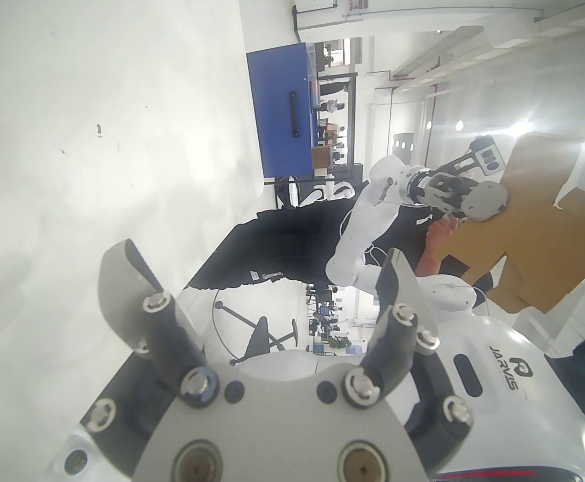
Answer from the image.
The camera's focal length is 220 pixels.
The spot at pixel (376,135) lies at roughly 6.664 metres from the camera.
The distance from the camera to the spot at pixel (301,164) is 0.791 metres.
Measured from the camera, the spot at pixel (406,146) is 6.612 metres away.
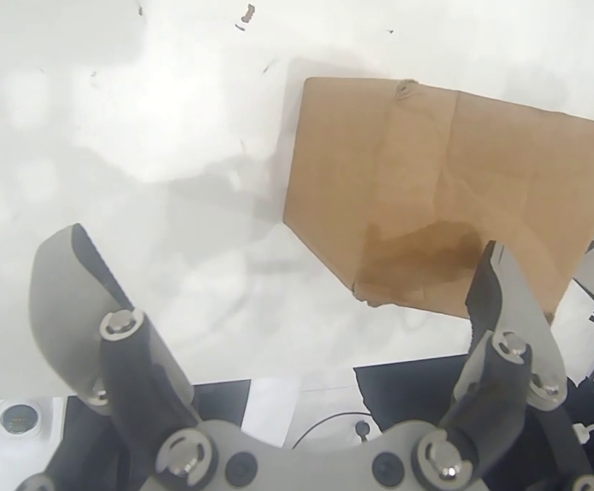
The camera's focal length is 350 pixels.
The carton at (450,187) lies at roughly 0.110 metres from the camera.
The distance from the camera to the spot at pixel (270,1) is 0.150 metres.
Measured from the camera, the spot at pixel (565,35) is 0.220 metres away.
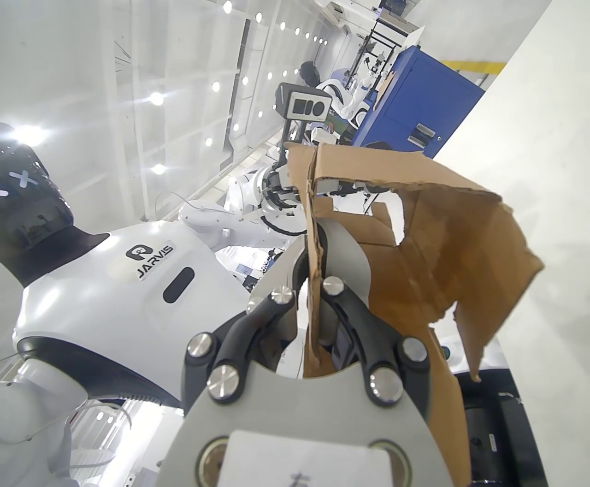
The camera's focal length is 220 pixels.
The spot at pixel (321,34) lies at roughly 6.306 metres from the camera.
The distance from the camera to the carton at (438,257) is 0.149 metres.
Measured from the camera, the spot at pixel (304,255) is 0.110 metres away.
